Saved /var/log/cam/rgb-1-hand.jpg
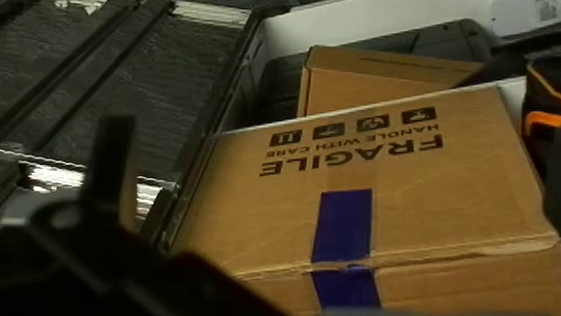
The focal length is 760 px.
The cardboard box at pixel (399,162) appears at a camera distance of 753 millimetres.
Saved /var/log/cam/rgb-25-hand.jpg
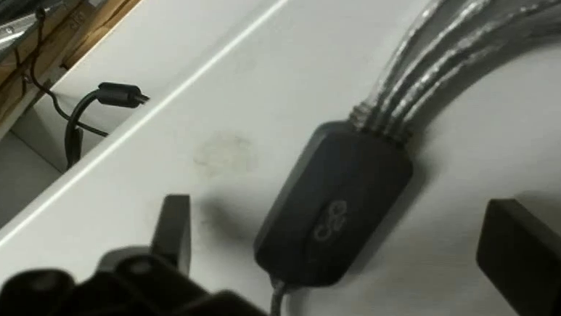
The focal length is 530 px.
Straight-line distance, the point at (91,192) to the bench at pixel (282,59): 68 millimetres.
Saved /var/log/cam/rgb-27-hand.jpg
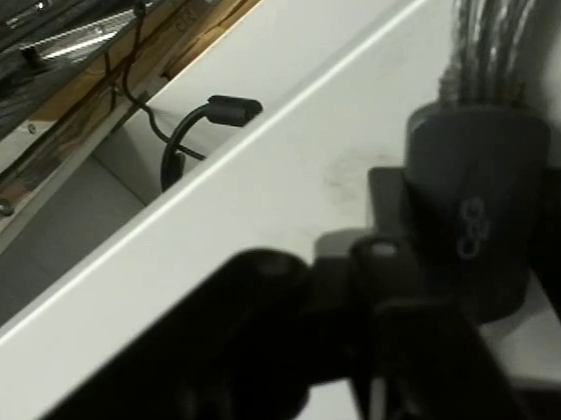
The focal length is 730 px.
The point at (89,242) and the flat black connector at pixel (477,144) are 362 millimetres apart.
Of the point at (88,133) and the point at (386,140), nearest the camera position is the point at (386,140).
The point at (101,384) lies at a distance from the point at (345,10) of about 407 millimetres.
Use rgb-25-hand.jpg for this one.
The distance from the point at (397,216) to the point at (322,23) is 65 millimetres.
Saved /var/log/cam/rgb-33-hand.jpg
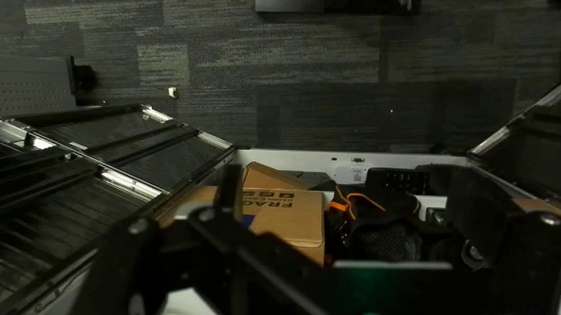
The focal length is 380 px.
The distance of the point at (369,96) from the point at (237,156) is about 571 millimetres.
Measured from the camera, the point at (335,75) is 1509 millimetres away.
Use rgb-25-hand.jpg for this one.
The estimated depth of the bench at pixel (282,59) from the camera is 141 millimetres.
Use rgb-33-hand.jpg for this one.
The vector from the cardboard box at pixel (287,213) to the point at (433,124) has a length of 955 millimetres.
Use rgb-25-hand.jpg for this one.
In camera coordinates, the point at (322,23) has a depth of 138 millimetres.
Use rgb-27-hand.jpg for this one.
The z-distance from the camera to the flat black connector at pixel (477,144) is 145 millimetres.
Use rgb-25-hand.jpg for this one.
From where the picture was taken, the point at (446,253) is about 176 millimetres away.
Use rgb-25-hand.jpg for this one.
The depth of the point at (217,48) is 143 millimetres.
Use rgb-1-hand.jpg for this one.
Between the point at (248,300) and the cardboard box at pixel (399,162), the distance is 673 millimetres.
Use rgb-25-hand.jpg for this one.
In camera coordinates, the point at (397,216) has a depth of 168 millimetres.
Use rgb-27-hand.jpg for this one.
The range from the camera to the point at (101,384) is 94 millimetres.
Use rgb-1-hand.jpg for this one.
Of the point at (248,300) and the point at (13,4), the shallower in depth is the point at (248,300).
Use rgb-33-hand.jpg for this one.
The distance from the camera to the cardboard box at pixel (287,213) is 792 millimetres.
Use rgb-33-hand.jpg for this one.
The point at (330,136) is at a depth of 1561 millimetres.
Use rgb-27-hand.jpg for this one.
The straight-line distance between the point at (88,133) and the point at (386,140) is 352 millimetres.
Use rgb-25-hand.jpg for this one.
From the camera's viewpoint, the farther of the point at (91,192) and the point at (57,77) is the point at (57,77).
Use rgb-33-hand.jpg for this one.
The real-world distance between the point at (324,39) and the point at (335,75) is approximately 143 millimetres.
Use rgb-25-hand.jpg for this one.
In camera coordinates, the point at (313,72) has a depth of 144 millimetres.
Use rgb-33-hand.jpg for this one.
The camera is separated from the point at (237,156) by 1413 millimetres.
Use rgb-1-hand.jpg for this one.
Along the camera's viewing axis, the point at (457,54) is 1201 millimetres out.
